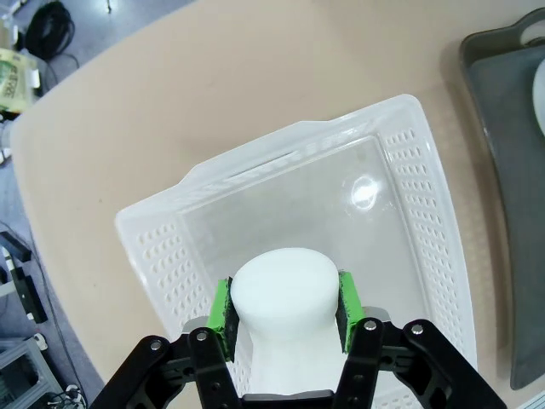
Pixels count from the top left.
1. Tell me how far into the scene the basket near (400, 115) sits, measured from the camera. Use a full sentence.
The image puts the basket near (400, 115) at a depth of 179 mm.
2. Measure the basket near (400, 115) to the flask near (285, 294), straight line. Use a full sentence.
From the basket near (400, 115) to the flask near (285, 294) it is 132 mm.
3. Please report the distance between the lens and the flask near (285, 294). Use a full sentence.
The flask near (285, 294) is at a depth of 128 mm.
4. Which one is more distant from the lens: the surface at (438, 367) or the surface at (31, 32)? Use a full sentence.
Between the surface at (31, 32) and the surface at (438, 367), the one that lies farther from the camera is the surface at (31, 32).
5. Tell me how far into the scene the surface at (28, 317) sits, measured from the camera. Use a full sentence.
From the viewpoint of this photo, the surface at (28, 317) is 1309 mm away.
